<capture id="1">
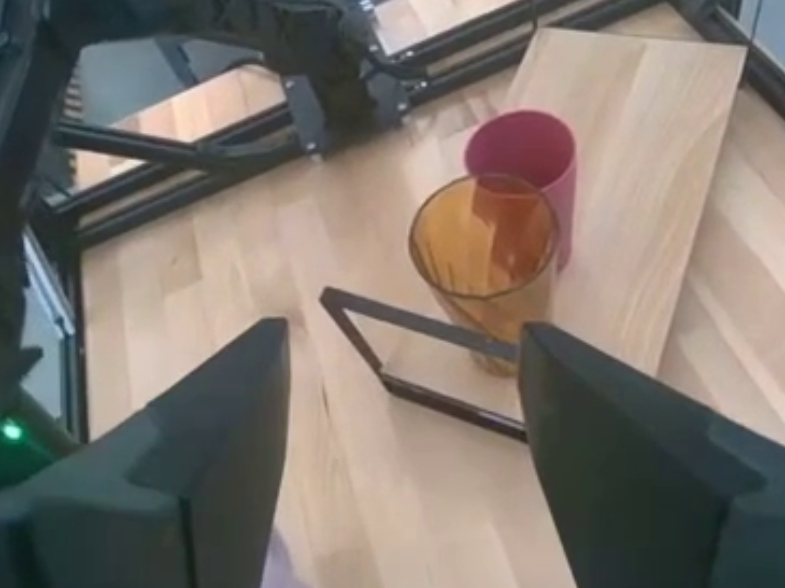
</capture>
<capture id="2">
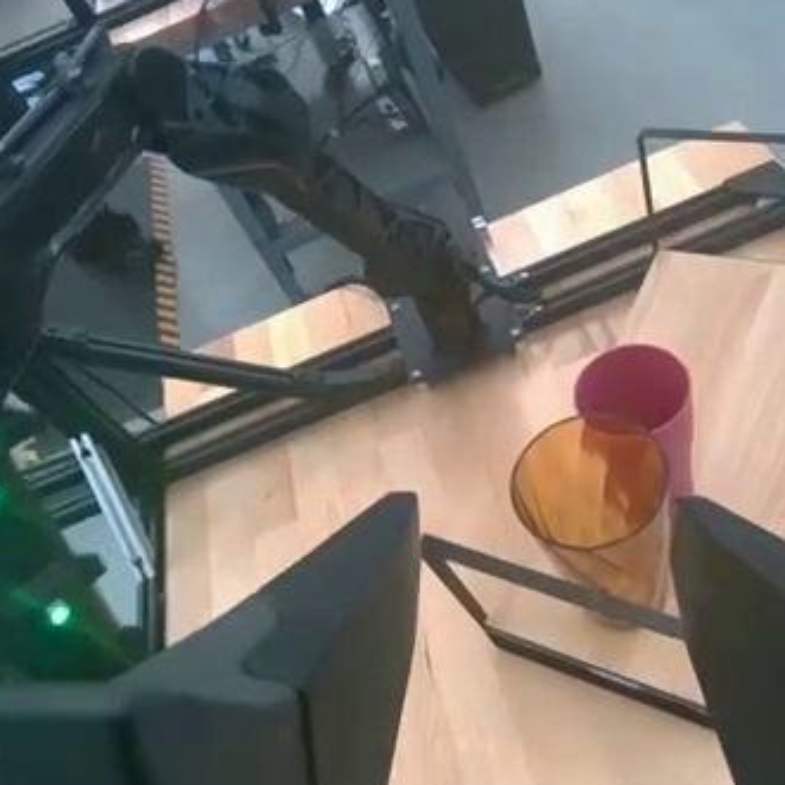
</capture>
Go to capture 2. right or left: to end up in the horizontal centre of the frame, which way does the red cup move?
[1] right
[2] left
[2] left
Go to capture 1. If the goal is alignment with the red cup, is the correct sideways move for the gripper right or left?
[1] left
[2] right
[2] right
